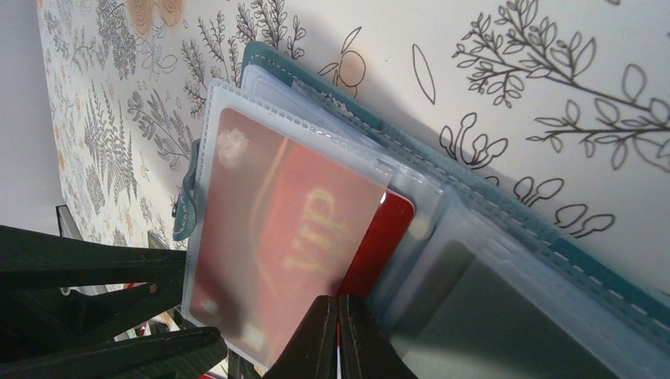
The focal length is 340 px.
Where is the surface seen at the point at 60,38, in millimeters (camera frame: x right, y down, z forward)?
(-279, -156, 340)

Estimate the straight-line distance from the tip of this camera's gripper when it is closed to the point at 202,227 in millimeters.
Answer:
51

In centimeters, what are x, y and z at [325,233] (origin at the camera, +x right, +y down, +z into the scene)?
(-0.3, 1.1, 8.8)

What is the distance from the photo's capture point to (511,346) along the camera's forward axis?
0.060 meters

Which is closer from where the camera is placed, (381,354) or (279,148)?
(381,354)

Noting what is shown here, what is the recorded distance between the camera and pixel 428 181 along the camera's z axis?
0.231 feet

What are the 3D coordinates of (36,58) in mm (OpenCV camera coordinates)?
(-397, -178, 445)

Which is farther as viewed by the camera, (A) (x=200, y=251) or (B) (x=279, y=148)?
(A) (x=200, y=251)

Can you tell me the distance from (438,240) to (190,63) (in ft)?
0.452

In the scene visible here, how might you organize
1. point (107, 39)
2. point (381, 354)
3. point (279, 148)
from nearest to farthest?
point (381, 354), point (279, 148), point (107, 39)

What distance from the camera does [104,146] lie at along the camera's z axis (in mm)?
286

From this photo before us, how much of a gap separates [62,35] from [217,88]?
0.366 m

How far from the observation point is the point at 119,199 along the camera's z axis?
0.912ft

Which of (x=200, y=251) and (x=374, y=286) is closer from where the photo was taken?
(x=374, y=286)

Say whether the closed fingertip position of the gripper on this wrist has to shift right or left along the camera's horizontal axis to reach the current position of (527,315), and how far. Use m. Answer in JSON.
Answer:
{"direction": "right", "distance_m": 0.031}

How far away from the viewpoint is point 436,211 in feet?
0.232

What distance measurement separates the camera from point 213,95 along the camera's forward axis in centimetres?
8.5

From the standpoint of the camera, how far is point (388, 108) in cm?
8.3

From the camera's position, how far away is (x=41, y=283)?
4.28 inches

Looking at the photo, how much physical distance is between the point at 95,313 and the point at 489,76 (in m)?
0.162

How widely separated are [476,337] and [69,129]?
0.470 meters

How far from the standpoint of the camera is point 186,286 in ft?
0.401

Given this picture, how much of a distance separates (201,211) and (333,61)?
0.059m

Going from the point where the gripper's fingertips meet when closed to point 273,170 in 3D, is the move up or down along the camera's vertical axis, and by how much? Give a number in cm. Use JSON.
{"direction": "up", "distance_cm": 3.9}

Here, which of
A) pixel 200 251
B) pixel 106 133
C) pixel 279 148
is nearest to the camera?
pixel 279 148

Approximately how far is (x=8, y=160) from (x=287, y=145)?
60.7 cm

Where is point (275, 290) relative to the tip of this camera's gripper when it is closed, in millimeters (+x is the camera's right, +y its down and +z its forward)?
(-21, -4, 8)
